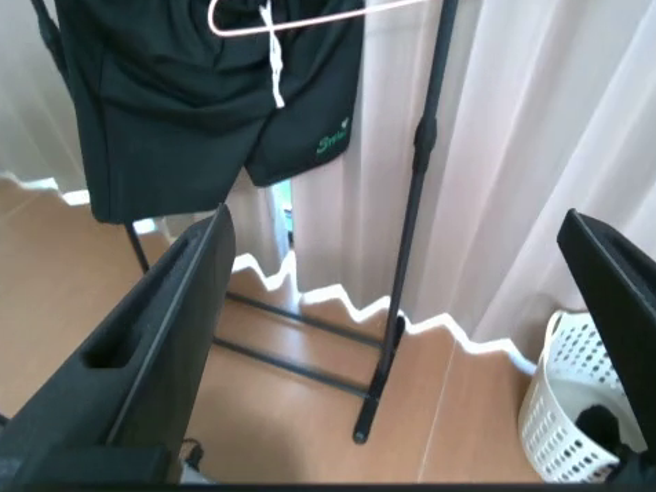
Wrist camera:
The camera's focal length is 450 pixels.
Looking at this photo, is the spot at (511,193) or the spot at (250,360) farther from where the picture was taken?
The spot at (250,360).
Nearer to camera: the spot at (572,139), or the spot at (233,408)?
It's the spot at (572,139).
Out of the spot at (569,197) and the spot at (605,26), which one is the farther away?
The farther one is the spot at (569,197).
